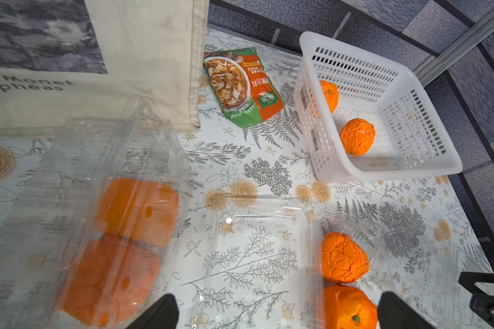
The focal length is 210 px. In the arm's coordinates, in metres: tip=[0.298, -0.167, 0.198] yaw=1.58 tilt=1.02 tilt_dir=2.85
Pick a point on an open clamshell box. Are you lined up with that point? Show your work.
Open clamshell box: at (248, 272)
Going straight down, the gripper lands at: (207, 300)
Error right in the image ~ 0.047 m
Error up in the image ~ 0.032 m
Image right, in the arm's axes = (cos(yaw), sin(yaw)) = (cos(1.58), sin(1.58)) = (-0.009, 1.000)
Image up, in the arm's axes = (-sin(yaw), cos(yaw)) = (-1.000, -0.009)
Move = error right * image right + error up * image up = 0.047 * (-0.009, 1.000) + 0.032 * (-1.000, -0.009) = (-0.032, 0.047) m
New position = tip + move = (0.298, -0.167) + (-0.032, 0.047) = (0.266, -0.120) m
Distance to move = sqrt((-0.032)**2 + 0.047**2) = 0.057 m
Lined up (within 0.02 m)? 0.057 >= 0.02, so no
